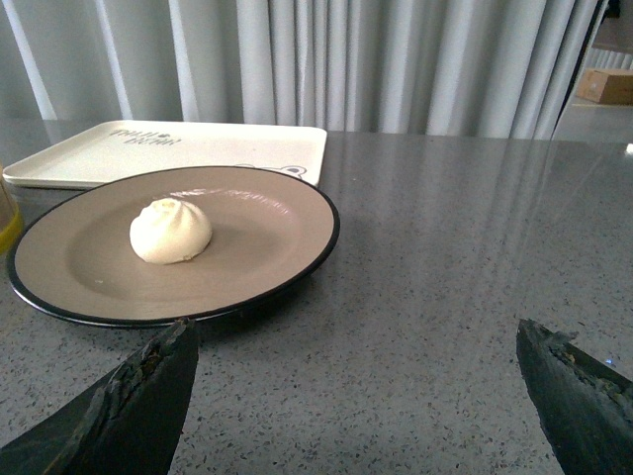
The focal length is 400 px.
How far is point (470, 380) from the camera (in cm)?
22.7
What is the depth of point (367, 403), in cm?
21.3
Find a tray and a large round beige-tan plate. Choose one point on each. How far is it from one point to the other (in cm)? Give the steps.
Tray: pixel (115, 150), depth ≈ 59.4 cm
Large round beige-tan plate: pixel (75, 267), depth ≈ 25.8 cm
Gap in the image plane ≈ 21.4 cm
Depth gap = 59.4 - 25.8 = 33.6 cm
Distance = sqrt(gap in the image plane^2 + depth gap^2) = sqrt(21.4^2 + 33.6^2) = 39.8 cm
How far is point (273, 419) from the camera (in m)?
0.20
